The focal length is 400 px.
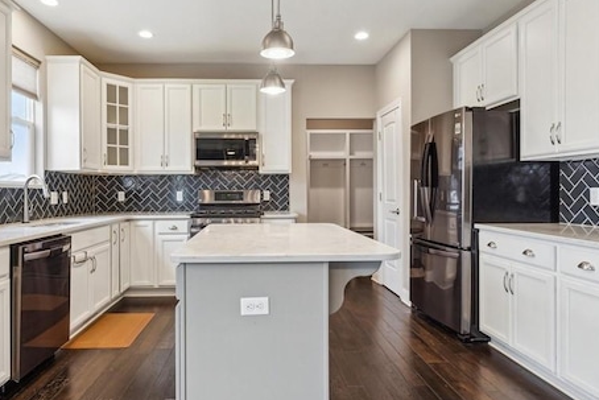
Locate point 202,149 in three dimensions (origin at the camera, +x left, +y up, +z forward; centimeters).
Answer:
(116, 59, 463)

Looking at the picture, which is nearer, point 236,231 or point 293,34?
point 236,231

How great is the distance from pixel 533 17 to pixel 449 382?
2592mm

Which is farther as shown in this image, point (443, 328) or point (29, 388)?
point (443, 328)

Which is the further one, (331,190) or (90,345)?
(331,190)

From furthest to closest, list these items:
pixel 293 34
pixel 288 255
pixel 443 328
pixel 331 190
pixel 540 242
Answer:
pixel 331 190 > pixel 293 34 > pixel 443 328 > pixel 540 242 > pixel 288 255

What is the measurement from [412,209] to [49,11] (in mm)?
3849

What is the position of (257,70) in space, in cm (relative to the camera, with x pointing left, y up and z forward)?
(56, 165, 511)

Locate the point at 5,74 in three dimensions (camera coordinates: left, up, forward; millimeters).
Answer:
(1983, 847, 2504)

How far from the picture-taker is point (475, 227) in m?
3.20

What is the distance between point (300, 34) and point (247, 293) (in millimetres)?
3323

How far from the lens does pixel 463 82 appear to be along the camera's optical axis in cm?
403

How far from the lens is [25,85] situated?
11.0ft

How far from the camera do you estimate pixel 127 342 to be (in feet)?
9.76

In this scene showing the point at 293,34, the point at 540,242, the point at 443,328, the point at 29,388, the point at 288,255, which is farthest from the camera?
the point at 293,34

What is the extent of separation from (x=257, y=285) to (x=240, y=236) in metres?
0.59

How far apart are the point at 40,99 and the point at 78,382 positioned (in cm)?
269

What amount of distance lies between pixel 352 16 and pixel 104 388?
3657mm

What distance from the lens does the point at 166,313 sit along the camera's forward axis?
3.75 meters

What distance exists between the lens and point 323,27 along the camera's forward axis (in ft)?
13.3

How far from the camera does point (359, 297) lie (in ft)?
14.8

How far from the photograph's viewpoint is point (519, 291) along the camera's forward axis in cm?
278

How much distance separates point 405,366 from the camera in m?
2.73
